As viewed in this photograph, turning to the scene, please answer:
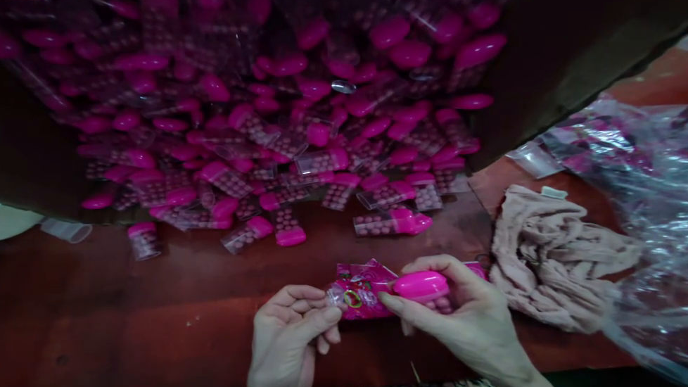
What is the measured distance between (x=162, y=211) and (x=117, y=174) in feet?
0.284

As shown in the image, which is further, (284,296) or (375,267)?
(375,267)

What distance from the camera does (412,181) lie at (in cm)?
32.5

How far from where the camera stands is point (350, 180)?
31.0 cm

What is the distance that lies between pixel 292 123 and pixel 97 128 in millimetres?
242

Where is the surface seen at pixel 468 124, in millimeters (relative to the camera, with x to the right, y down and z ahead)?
(146, -109, 312)

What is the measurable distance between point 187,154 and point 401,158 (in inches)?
11.25

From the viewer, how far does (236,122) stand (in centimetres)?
26.7

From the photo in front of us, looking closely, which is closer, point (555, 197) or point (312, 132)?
point (312, 132)

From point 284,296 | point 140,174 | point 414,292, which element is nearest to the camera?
point 414,292

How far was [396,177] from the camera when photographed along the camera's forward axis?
1.078ft

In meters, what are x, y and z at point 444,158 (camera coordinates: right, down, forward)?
(0.128, -0.059, 0.327)

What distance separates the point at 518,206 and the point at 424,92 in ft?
0.729

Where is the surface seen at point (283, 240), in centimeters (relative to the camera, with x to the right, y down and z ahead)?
(-8.0, 8.3, 27.5)

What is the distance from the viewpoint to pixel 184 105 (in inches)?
10.55

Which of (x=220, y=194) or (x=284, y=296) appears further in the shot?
(x=220, y=194)

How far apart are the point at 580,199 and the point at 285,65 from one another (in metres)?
0.433

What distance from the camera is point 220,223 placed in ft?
0.903

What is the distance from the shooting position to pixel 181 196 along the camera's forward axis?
0.850ft

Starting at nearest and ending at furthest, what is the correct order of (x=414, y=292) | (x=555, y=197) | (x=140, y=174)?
(x=414, y=292)
(x=140, y=174)
(x=555, y=197)

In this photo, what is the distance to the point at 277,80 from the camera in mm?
299

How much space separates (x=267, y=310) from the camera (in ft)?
0.620

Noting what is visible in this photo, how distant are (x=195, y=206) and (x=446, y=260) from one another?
308 millimetres
